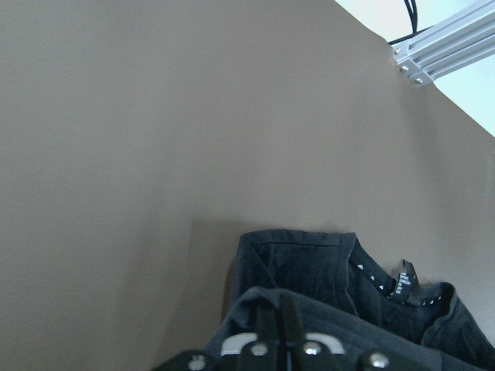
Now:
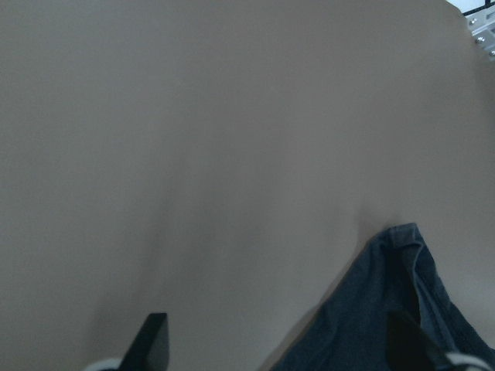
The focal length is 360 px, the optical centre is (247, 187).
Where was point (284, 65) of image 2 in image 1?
[197, 101]
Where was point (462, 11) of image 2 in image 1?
[387, 41]
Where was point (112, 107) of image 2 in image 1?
[1, 154]
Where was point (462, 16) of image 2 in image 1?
[388, 45]
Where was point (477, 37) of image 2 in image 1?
[402, 66]
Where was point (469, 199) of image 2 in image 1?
[388, 224]
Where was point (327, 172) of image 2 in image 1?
[239, 207]
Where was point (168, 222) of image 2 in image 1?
[58, 270]
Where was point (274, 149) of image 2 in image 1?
[181, 187]
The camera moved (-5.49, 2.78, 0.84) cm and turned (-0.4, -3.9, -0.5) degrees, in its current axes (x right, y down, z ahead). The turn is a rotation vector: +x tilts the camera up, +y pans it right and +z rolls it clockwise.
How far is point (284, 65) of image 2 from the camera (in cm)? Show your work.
Match in image 1: (197, 101)
Lens distortion: small
Without the rotation = (197, 101) rotated by (0.4, 3.9, 0.5) degrees = (222, 99)
Disparity in x = 222 - 284 = -62 px
Pixels from centre = 222 - 247 = -25 px
Depth = (focal length * move right - pixels from centre * move ahead) / disparity = (360 * (-5.49) - (-25) * 0.84) / (-62) = (-1976.4 - (-21)) / (-62) = -1955.4 / (-62) = 31.5 cm
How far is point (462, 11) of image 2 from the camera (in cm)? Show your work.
Match in image 1: (387, 41)
Lens distortion: small
Without the rotation = (387, 41) rotated by (0.4, 3.9, 0.5) degrees = (418, 35)
Disparity in x = 418 - 462 = -44 px
Pixels from centre = 418 - 247 = 171 px
Depth = (focal length * move right - pixels from centre * move ahead) / disparity = (360 * (-5.49) - 171 * 0.84) / (-44) = (-1976.4 - 143.64) / (-44) = -2120.04 / (-44) = 48.2 cm
